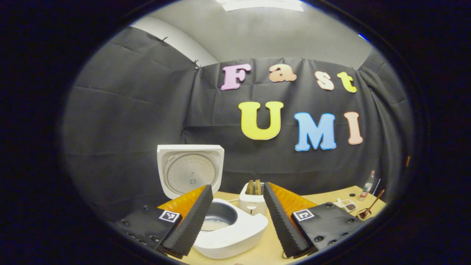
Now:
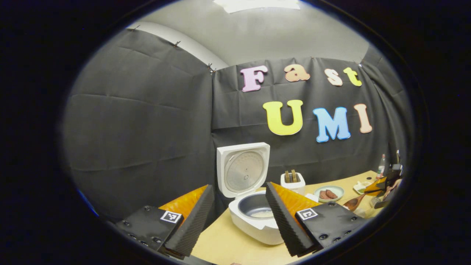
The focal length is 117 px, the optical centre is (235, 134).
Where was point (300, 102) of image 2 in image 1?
[280, 104]
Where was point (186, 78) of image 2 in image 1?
[166, 73]
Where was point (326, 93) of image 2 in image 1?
[313, 97]
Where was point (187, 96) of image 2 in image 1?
[163, 91]
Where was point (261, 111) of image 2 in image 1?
[236, 111]
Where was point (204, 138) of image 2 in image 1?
[175, 135]
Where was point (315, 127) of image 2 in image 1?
[295, 134]
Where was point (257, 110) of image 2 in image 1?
[232, 110]
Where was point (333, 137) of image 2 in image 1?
[315, 147]
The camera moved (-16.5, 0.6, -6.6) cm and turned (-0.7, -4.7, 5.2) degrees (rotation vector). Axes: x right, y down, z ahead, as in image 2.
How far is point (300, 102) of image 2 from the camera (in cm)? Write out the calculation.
In image 1: (280, 104)
Lens distortion: too large to triangulate
Depth by eye ≈ 86.6 cm
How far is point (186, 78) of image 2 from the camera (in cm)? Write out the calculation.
In image 1: (166, 73)
Lens distortion: too large to triangulate
Depth by eye ≈ 91.2 cm
